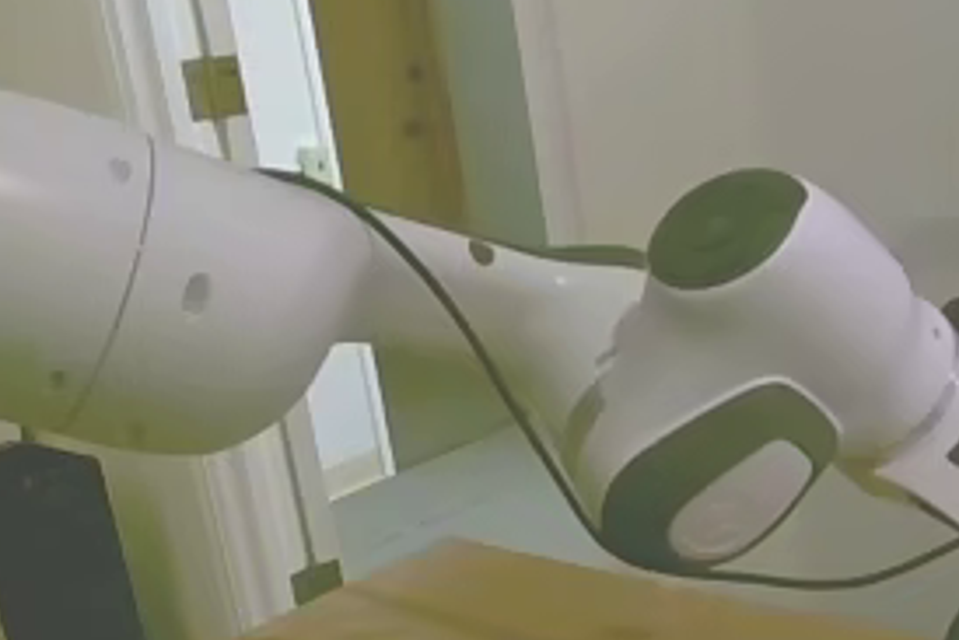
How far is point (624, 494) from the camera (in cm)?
57.8
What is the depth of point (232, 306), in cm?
45.1
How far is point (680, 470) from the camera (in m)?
0.569
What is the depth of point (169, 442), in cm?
47.2
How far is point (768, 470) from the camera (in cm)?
57.8
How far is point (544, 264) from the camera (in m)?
0.664
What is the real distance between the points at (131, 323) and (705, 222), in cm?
23.3
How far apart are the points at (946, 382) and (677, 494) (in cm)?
13.9
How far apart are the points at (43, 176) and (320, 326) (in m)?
0.102
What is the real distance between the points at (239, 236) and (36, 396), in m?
0.081
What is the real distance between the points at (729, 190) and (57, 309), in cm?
26.9
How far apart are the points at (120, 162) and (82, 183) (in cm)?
1.7
